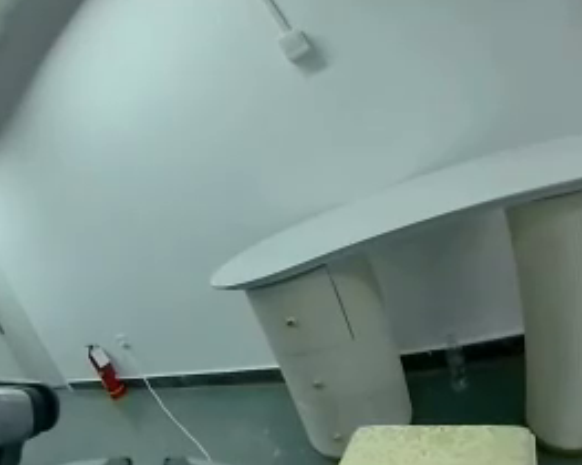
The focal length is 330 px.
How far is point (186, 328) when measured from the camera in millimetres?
1750

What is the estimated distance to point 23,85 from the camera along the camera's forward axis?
157.3 cm

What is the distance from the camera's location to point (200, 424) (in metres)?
1.488

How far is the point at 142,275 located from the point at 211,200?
25.16 inches

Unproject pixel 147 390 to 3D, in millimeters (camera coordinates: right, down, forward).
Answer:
(-911, 1071, 1948)

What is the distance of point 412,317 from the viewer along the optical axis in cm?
135.6

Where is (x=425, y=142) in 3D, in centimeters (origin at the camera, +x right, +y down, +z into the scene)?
(46.1, -30.1, 121.4)

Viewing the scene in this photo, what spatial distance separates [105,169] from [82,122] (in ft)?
0.964

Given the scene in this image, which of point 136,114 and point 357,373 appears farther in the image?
point 136,114

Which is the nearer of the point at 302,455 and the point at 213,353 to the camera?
the point at 302,455

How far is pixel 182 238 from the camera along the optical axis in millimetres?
1595

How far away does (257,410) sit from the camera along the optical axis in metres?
1.488

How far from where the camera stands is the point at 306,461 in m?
1.106

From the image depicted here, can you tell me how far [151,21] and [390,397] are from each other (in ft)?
5.652

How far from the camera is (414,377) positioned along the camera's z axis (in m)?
1.384

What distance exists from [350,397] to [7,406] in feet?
3.430
